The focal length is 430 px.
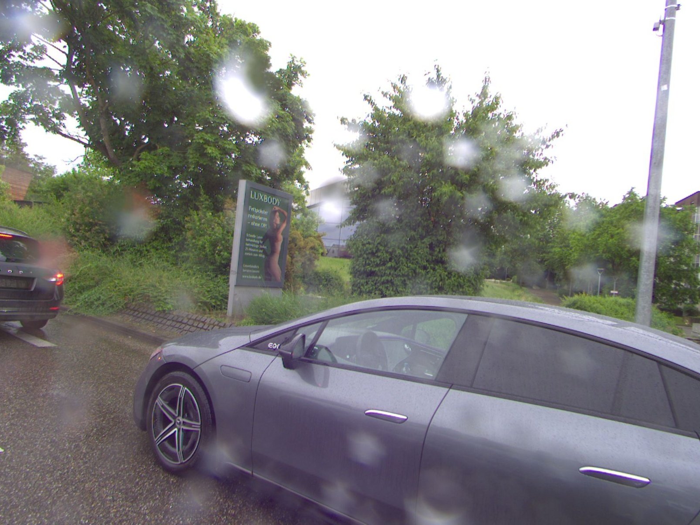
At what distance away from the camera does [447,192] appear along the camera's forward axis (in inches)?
235

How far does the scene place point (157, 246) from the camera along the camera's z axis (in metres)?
10.7

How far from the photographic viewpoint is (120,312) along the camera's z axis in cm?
863

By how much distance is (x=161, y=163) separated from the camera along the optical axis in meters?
10.6

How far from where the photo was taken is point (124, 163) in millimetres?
13199

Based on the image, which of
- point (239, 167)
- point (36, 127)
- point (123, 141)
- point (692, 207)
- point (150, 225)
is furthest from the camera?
point (692, 207)

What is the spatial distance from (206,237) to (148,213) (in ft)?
6.24

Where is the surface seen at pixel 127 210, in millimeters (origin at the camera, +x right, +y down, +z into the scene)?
(-5701, -1283, 11100)

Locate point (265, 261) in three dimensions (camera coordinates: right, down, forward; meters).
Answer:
(-1.71, -0.01, 8.78)

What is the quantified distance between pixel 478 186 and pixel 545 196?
1326 mm

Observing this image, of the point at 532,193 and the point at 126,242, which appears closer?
the point at 532,193

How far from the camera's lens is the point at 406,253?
735 centimetres

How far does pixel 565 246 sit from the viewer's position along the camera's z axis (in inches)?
2311

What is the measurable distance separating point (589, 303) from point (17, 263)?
29.3 meters

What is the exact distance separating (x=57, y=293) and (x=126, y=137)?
7.07 metres

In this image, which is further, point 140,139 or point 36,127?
point 36,127

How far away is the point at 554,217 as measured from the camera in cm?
765

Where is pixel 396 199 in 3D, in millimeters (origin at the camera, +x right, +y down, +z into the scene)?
(872, -1141, 8184)

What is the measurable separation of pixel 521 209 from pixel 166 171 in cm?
812

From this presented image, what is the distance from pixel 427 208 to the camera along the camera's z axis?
817cm

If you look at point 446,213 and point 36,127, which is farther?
point 36,127

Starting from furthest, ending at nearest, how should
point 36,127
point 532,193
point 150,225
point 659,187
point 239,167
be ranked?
1. point 36,127
2. point 239,167
3. point 150,225
4. point 532,193
5. point 659,187

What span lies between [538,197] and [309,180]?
1831cm
